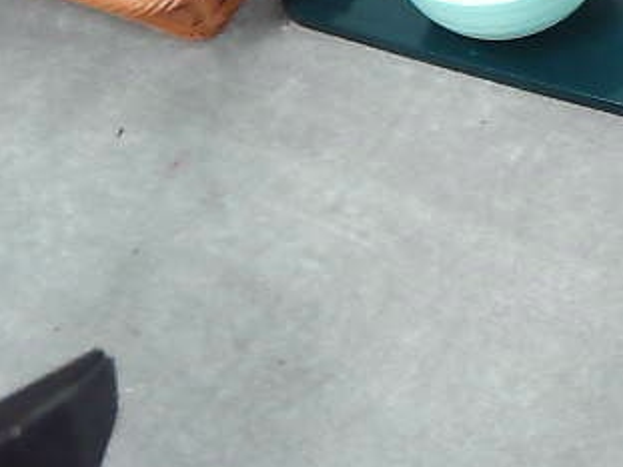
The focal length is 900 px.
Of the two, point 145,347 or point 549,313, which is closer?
point 549,313

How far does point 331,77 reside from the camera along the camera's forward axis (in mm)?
477

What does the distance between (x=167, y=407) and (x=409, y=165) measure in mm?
154

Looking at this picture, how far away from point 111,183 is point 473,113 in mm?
190

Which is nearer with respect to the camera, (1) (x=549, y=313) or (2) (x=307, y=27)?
(1) (x=549, y=313)

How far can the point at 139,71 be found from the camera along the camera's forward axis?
520 millimetres

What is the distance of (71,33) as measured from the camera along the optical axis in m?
0.553

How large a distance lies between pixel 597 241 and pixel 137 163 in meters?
0.241

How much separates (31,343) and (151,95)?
0.144m

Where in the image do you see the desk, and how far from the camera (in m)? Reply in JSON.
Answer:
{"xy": [449, 281], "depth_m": 0.397}

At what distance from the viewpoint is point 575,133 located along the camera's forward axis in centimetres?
41.3

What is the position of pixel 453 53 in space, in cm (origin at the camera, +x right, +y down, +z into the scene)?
(7.2, -9.3, 45.4)

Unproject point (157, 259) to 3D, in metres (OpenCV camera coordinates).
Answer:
(-0.073, 0.012, 0.453)

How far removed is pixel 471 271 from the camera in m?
0.397

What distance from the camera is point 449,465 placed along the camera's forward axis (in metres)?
0.360

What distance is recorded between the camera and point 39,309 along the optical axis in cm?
46.1

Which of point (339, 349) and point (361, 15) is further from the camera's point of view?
point (361, 15)

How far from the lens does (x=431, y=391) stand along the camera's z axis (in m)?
0.377
